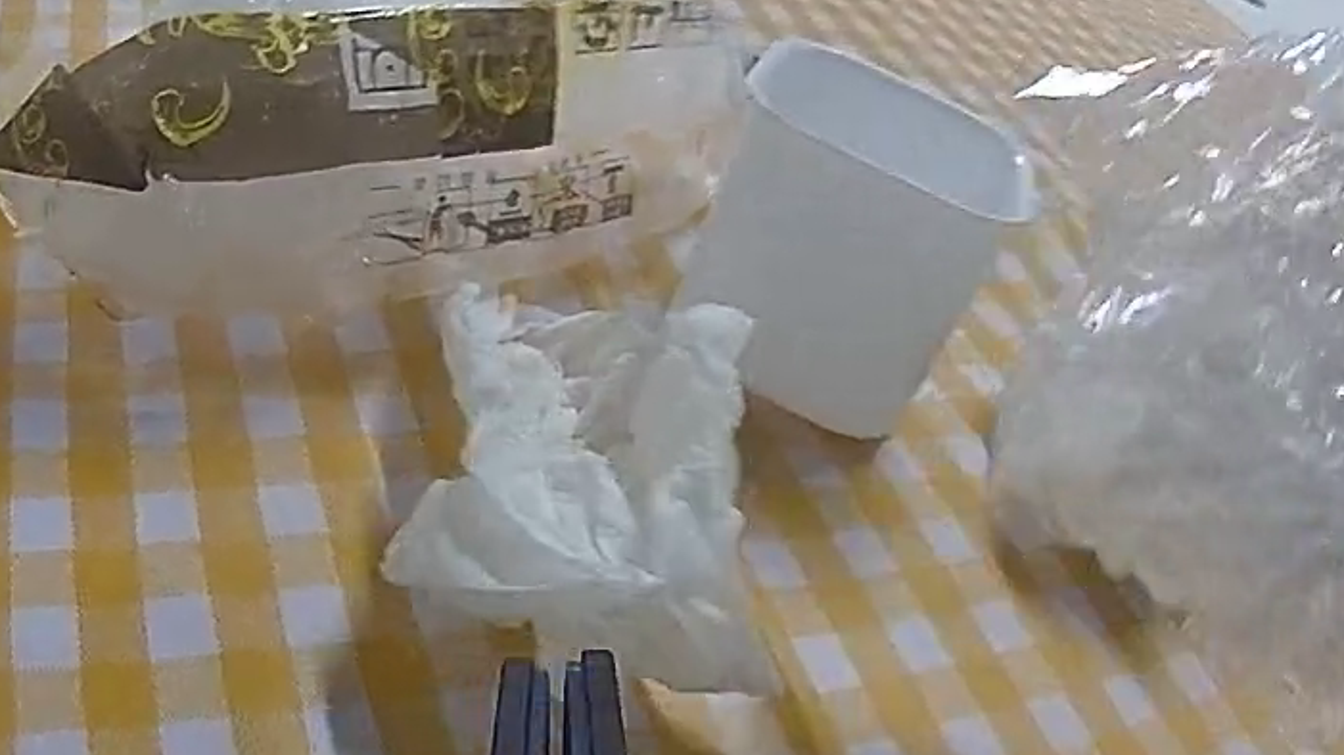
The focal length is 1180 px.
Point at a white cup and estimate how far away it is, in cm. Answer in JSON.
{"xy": [859, 213], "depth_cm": 21.9}
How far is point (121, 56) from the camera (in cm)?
18.3
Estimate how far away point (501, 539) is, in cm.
16.4
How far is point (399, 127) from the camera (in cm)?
20.7
